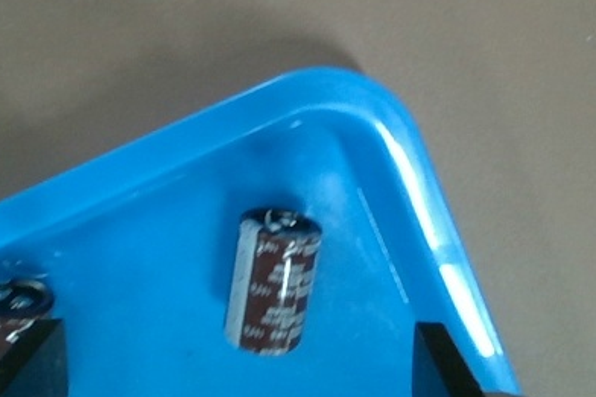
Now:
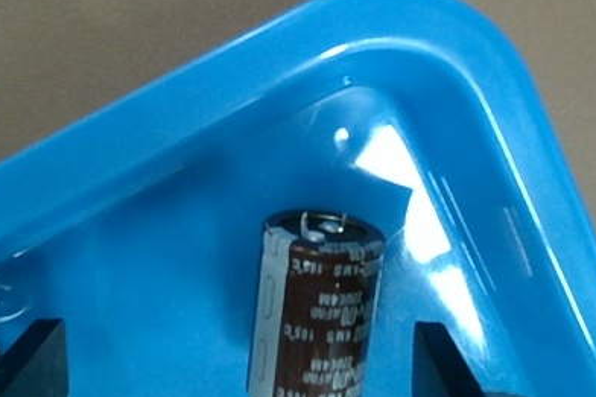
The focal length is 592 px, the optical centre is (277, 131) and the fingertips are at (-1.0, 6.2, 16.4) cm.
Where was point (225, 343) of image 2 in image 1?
[211, 293]
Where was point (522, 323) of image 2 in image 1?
[411, 287]
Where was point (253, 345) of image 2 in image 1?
[229, 297]
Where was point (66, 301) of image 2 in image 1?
[99, 263]
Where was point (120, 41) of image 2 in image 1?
[148, 86]
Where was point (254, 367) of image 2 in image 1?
[230, 311]
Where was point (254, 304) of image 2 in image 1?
[232, 269]
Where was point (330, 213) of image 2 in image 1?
[287, 211]
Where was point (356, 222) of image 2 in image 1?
[303, 219]
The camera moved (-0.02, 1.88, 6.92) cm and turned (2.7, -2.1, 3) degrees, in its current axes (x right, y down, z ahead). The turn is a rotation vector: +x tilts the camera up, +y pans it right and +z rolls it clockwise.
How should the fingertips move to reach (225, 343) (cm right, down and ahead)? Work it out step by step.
Match in image 1: (211, 293)
Lens distortion: small, but the shift is too small to rely on once the turn is undone
Depth by eye: about 16.6 cm
Right of the camera = (x - centre x) * depth / focal length = (225 - 277) * 16.6 / 592 = -1.5 cm
Down from the camera = (y - centre y) * depth / focal length = (343 - 131) * 16.6 / 592 = 5.9 cm
From the fingertips = (right, down, depth) - fingertips = (-1.5, 5.9, 16.6) - (-1.0, 6.2, 16.4) = (-0.5, -0.3, 0.2) cm
Would closing now pinch that exact spot? yes
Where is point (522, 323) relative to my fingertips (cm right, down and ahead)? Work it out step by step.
Match in image 1: (411, 287)
Lens distortion: small
Corrected for the turn = (411, 287) rotated by (-2.7, 2.1, -3) degrees = (445, 311)
Shift in x = 445 - 522 = -77 px
Pixels from centre = 445 - 277 = 168 px
Depth = (focal length * move right - pixels from centre * move ahead) / shift = (592 * (-0.02) - 168 * 6.92) / (-77) = (-11.84 - 1162.56) / (-77) = -1174.4 / (-77) = 15.3 cm
Right of the camera = (x - centre x) * depth / focal length = (522 - 277) * 15.3 / 592 = 6.3 cm
Down from the camera = (y - centre y) * depth / focal length = (323 - 131) * 15.3 / 592 = 5.0 cm
From the fingertips = (right, down, depth) - fingertips = (6.3, 5.0, 15.3) - (-1.0, 6.2, 16.4) = (7.3, -1.2, -1.1) cm
Would closing now pinch that exact spot? no
